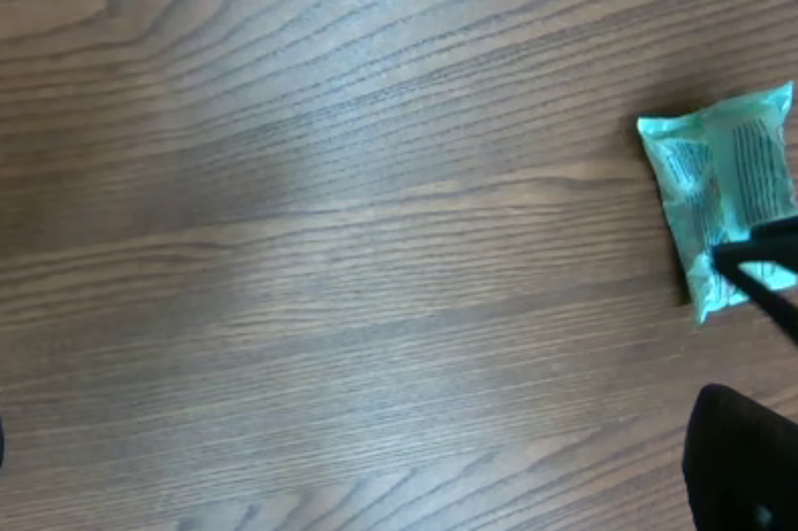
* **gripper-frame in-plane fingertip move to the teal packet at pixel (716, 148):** 211 millimetres to the right, then 66 millimetres down
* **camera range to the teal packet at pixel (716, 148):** 359 millimetres
